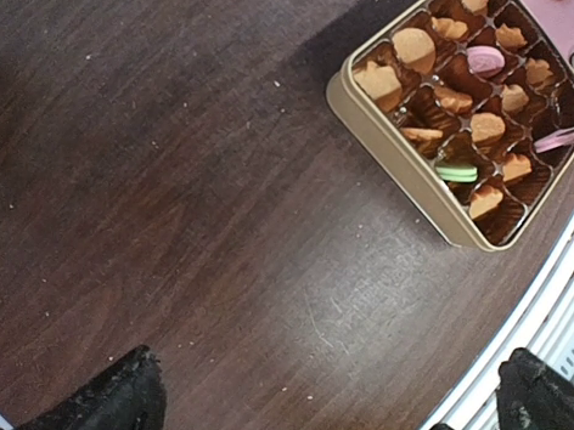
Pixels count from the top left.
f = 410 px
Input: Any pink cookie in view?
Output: yes
